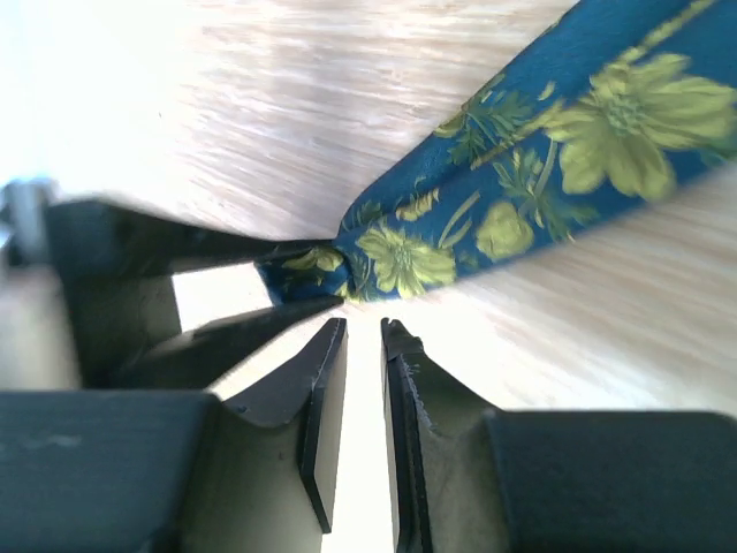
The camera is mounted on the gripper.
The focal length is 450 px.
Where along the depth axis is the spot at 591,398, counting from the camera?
15.4 cm.

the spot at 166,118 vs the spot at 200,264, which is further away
The spot at 166,118.

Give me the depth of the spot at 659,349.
13.6 cm.

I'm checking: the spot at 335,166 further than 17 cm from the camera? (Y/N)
Y.

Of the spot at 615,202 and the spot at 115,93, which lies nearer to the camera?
The spot at 615,202.

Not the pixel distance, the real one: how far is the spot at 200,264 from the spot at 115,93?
29.7 cm.

